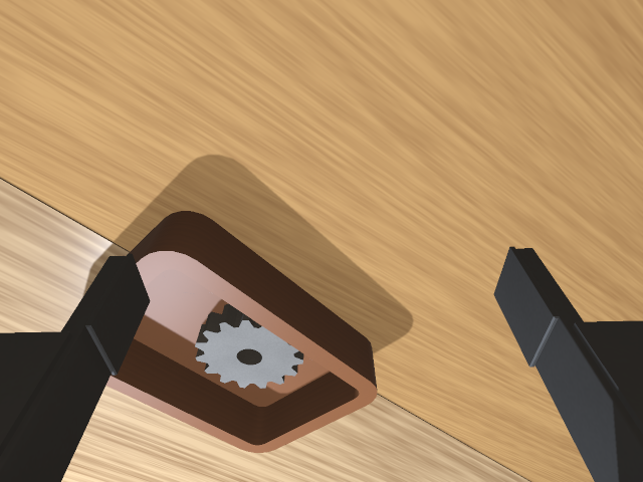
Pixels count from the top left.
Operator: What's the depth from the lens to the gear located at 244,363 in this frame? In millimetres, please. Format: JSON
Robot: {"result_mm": 182}
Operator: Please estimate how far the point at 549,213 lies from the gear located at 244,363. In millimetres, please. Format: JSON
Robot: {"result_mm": 139}
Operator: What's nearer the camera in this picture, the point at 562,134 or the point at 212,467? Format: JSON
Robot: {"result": "point at 562,134"}
